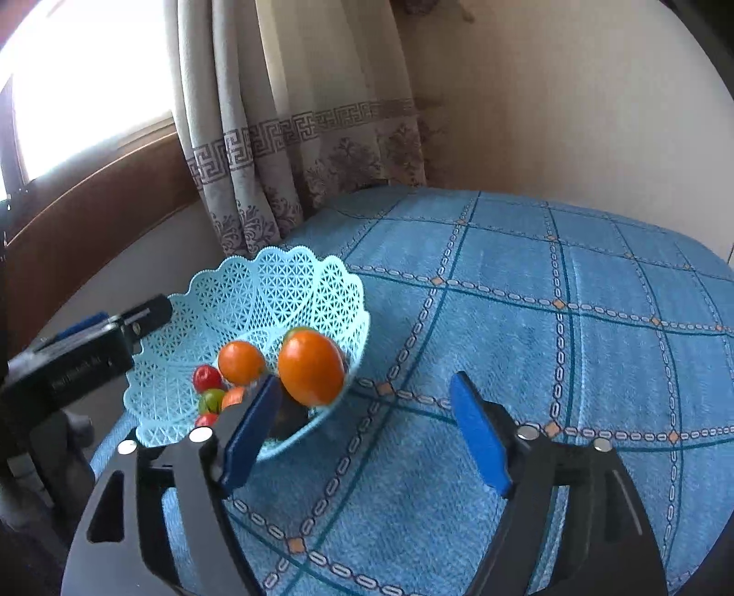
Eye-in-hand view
Estimate the true distance between the point at (379, 145) and the point at (473, 154). Report lengths in cm.

57.3 cm

Estimate the true distance between the point at (437, 451) and the point at (409, 378). Report lengths in cm.

6.1 cm

Estimate the true distance between the point at (227, 153) and the point at (452, 482). Report lengths in cm.

37.5 cm

What's nearer the camera in this picture, the point at (218, 162) or the point at (409, 378)?

The point at (409, 378)

Depth estimate for the point at (227, 153), please. Report lengths in cm.

26.8 cm

Estimate the distance between the camera and the point at (473, 154). Report lengths in cm.

92.3 cm

Depth reading at the point at (452, 482)? Report lengths in cm.

14.0 cm

Need depth of the point at (379, 145) from the camera. Report lengths in cm.

56.1 cm

